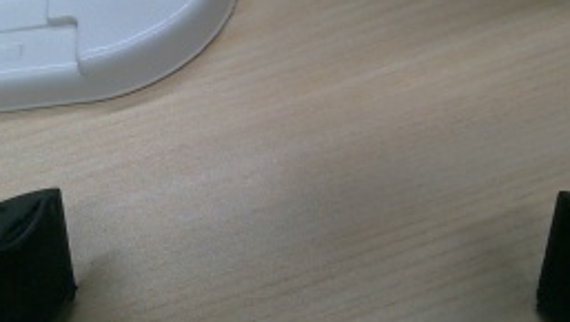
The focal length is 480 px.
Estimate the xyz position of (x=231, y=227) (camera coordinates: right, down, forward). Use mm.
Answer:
(-12, 15, 104)

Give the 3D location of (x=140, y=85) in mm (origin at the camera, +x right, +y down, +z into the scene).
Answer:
(-36, -19, 119)

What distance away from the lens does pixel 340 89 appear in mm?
123

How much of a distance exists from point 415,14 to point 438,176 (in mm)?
50

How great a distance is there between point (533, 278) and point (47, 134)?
0.114m

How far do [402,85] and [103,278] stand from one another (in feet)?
0.278

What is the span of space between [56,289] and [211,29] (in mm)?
76

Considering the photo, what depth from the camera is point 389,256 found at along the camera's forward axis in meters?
0.103

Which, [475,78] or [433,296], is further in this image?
[475,78]

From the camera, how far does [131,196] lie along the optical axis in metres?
0.107

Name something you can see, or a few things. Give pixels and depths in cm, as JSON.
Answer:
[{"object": "white lid", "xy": [1, 7], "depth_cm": 12.1}]

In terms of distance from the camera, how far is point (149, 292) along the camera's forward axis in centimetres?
9.7

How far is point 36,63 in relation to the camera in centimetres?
11.1

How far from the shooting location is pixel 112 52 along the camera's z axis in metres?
0.112

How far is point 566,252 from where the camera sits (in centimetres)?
7.8

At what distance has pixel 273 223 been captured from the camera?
0.105m

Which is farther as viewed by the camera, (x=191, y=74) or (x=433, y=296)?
(x=191, y=74)
